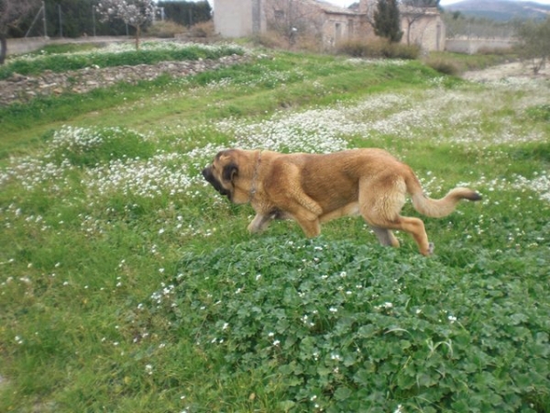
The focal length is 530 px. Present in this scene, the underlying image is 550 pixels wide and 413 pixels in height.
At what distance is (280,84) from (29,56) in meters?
11.8

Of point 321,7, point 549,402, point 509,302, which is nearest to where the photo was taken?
point 549,402

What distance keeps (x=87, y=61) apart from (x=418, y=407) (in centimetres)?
1761

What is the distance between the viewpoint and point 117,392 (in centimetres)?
436

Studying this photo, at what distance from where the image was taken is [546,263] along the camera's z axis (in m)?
5.40

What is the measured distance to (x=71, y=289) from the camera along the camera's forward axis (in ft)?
20.0

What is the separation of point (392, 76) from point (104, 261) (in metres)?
22.2

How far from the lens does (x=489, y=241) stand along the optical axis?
258 inches

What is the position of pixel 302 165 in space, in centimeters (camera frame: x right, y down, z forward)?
(34, -49, 635)

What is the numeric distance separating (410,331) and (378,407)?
2.33 ft

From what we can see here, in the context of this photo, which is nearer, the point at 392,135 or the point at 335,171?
the point at 335,171

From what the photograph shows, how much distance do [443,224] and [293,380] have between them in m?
4.09

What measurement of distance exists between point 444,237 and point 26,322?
16.4 ft

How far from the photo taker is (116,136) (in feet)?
35.8

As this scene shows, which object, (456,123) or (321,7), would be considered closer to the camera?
(456,123)

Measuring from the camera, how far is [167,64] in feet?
65.7

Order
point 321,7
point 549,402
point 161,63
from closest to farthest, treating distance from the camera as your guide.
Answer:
point 549,402 < point 161,63 < point 321,7

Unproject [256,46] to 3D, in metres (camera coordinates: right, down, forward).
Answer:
(-1.12, -9.51, 31.31)

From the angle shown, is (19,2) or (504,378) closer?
(504,378)

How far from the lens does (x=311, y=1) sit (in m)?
41.6

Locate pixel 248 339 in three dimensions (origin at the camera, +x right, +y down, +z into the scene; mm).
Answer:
(-223, 1133, 4504)

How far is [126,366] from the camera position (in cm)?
459

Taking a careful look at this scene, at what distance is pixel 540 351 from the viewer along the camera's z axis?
3752 millimetres
